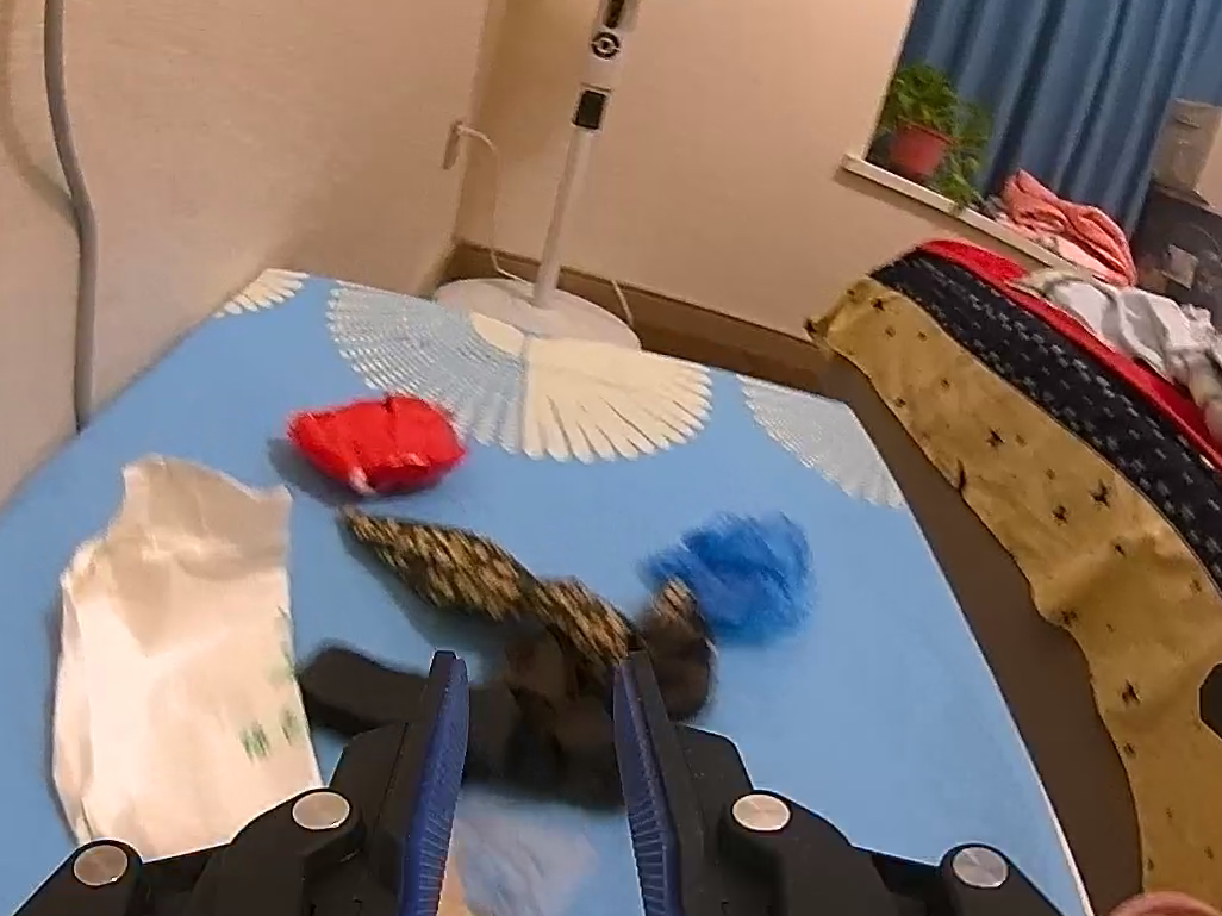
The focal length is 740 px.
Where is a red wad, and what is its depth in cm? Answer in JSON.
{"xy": [375, 447], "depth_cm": 32.5}
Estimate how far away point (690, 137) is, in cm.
132.5
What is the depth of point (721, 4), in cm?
116.4
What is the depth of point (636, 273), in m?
1.49
